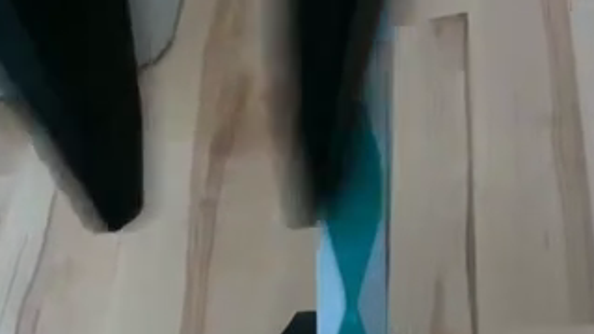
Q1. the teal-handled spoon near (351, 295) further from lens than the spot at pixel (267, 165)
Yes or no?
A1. no

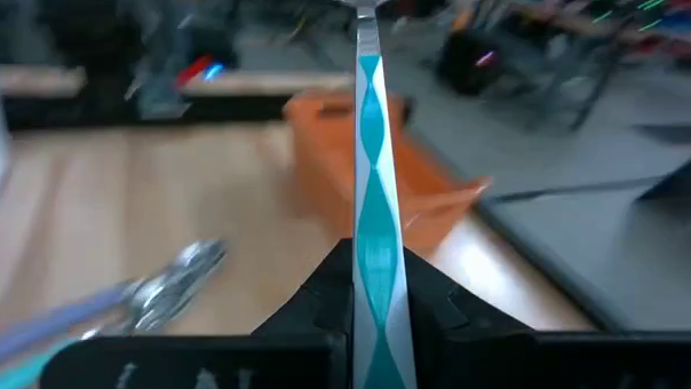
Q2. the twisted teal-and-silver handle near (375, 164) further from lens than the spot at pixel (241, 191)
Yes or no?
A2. no

